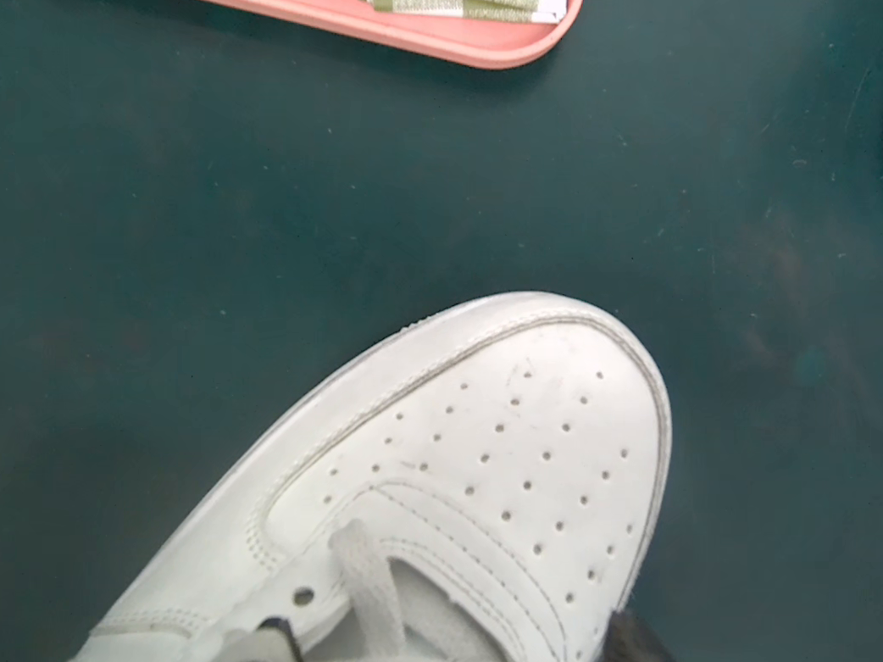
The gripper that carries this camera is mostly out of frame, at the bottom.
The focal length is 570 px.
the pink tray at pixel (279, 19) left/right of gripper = left
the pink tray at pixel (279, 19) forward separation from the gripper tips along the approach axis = 6.9 inches
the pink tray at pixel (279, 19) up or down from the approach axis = up
